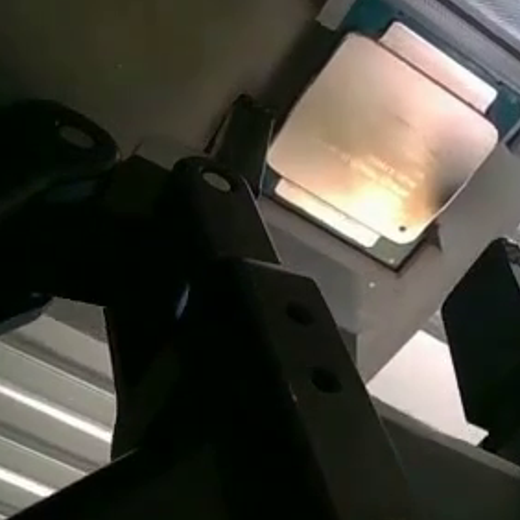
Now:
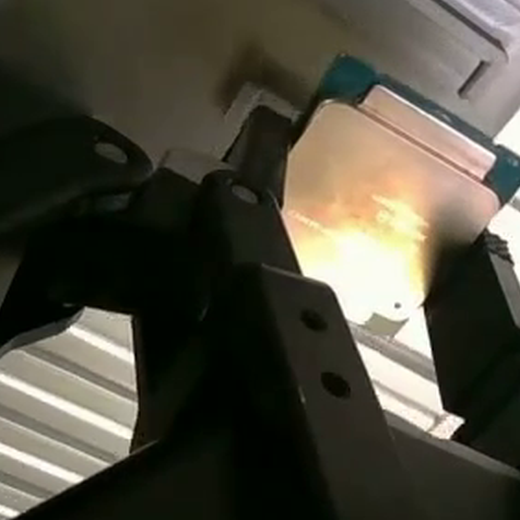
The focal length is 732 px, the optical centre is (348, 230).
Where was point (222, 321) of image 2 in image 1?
on the gripper
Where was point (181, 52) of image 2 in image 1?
[161, 89]
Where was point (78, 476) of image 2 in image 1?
out of view
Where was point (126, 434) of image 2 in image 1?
hidden
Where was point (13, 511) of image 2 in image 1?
out of view
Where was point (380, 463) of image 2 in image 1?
on the gripper
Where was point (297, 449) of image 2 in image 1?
on the gripper
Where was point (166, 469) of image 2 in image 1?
on the gripper
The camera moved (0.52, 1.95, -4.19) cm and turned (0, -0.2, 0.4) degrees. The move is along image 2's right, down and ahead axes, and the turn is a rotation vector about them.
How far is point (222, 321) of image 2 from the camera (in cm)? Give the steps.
Match in image 1: it moves with the camera, so can't triangulate
Estimated depth ~ 9.0 cm
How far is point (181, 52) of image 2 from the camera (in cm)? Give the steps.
Match in image 1: (161, 89)
Lens distortion: small
Corrected for the turn = (161, 89) rotated by (0, 0.2, -0.4) degrees = (163, 90)
Shift in y = 90 - 52 = 38 px
Pixels from centre = 90 - 230 = -140 px
Depth = (focal length * move down - pixels from centre * move ahead) / shift = (732 * 1.95 - (-140) * (-4.19)) / 38 = (1427.4 - 586.6) / 38 = 840.8 / 38 = 22.1 cm
